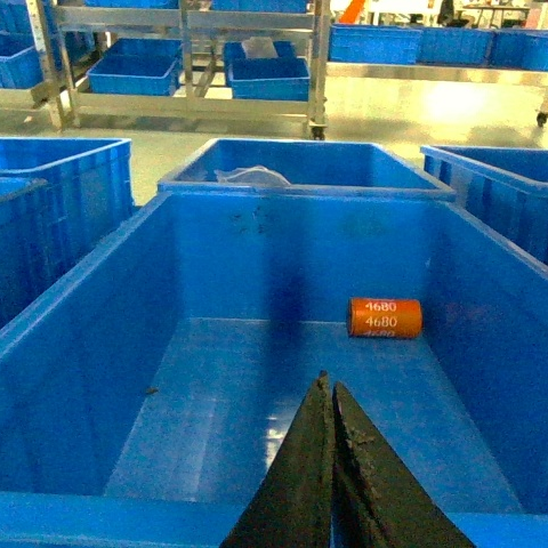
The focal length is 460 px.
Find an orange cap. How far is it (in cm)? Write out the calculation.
Location: (385, 317)
Endpoints: (350, 317), (423, 319)
Size in the image = √((423 − 350)² + (319 − 317)²) = 73 px
True size ≈ 8.3 cm
Depth = focal length × true size / size in the image = 460 × 8.3 / 73 = 52.3 cm
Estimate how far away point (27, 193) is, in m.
0.513
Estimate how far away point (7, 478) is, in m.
0.206
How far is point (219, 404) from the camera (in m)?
0.430
